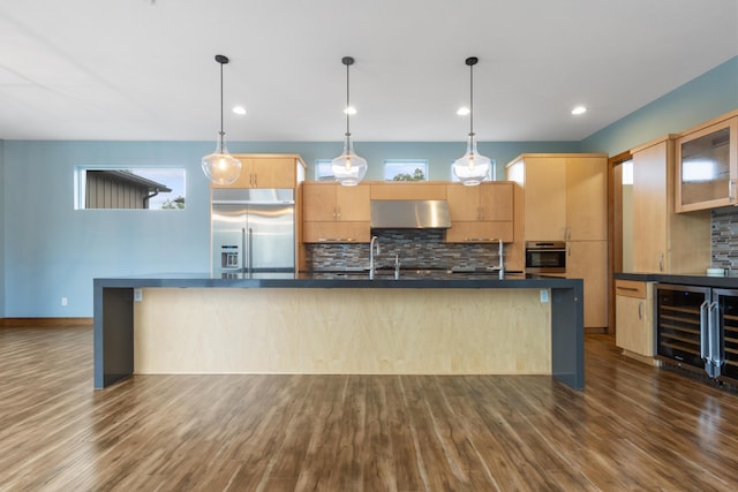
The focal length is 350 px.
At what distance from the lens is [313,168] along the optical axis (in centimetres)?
546

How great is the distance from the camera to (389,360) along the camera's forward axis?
293cm

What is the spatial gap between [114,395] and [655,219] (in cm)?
498

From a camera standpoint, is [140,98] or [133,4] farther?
[140,98]

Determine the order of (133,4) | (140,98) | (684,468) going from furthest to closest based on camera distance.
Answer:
(140,98) > (133,4) > (684,468)

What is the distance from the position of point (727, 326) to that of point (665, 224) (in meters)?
1.07

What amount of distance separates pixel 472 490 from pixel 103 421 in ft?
7.16

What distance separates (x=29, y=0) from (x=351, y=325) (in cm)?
324

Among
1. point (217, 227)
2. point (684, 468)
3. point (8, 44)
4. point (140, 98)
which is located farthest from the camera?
point (217, 227)

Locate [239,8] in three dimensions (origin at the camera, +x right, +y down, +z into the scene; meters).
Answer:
(-0.92, -1.69, 2.46)

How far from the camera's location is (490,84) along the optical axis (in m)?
3.57

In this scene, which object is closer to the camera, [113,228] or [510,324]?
[510,324]

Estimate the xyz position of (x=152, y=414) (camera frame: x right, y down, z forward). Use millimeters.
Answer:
(-1382, 1076, 2215)

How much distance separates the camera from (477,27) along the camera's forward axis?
8.71 feet

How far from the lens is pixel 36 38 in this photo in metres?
2.78

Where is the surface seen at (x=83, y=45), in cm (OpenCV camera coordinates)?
(-237, -167, 288)

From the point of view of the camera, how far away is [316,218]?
509 centimetres

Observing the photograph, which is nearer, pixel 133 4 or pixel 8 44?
pixel 133 4

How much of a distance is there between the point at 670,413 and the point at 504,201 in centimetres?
335

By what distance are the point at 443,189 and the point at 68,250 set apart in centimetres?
584

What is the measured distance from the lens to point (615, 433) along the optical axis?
1.96 metres

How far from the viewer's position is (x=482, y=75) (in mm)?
3383

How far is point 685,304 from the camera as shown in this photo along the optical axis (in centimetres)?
300
